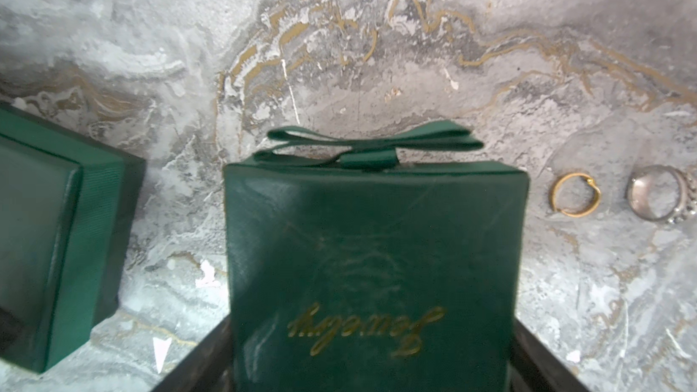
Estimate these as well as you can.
Does aligning the hand with the green lift-off lid box located at <62, 183> involve moving right? Write 1 for yes and 0 for no.
=> 0
Identify whether the end effector should move up or down in the wrist image to point at the green lift-off lid box located at <62, 183>.
=> Up.
Forward distance along the approach axis, fingertips to the green lift-off lid box located at <62, 183>? Report lengths in millimetres.
=> 25 mm.
